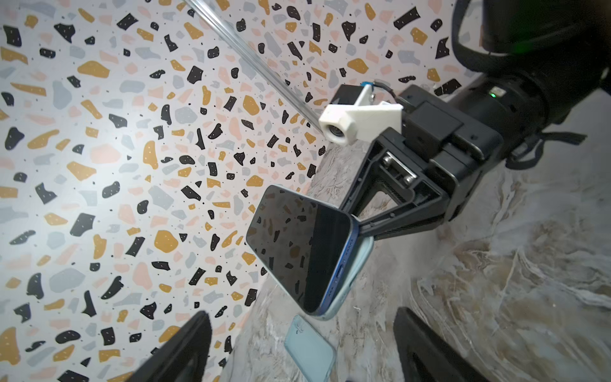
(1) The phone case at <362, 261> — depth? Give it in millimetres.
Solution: 155 mm
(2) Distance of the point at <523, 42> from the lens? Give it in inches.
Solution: 4.9 in
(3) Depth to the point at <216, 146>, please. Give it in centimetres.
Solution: 69.9 cm
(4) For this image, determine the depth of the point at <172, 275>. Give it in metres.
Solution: 0.632 m
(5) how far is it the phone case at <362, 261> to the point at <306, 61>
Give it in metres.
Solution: 0.692 m
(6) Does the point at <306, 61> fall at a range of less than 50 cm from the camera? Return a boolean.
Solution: False
